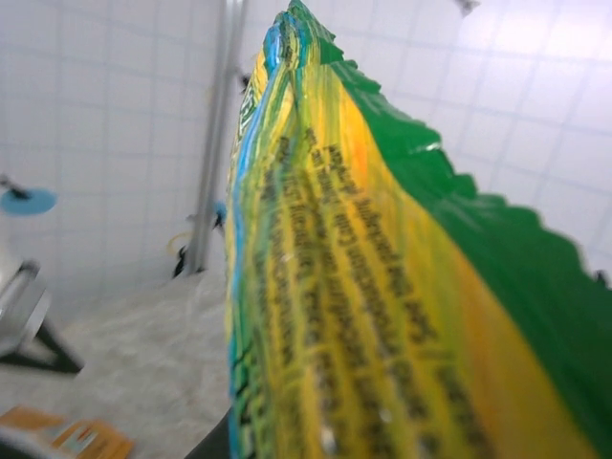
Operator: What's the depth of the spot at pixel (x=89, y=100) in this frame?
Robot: ~0.675 meters
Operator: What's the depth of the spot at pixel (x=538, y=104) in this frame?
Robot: ~0.503 meters
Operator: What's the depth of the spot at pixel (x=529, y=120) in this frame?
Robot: ~0.513 meters
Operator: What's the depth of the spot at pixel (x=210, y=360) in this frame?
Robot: ~0.668 meters
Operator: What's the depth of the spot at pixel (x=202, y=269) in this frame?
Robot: ~1.003 meters
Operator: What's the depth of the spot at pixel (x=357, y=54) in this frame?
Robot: ~0.662 meters
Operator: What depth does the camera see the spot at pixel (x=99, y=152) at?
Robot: ~0.723 meters
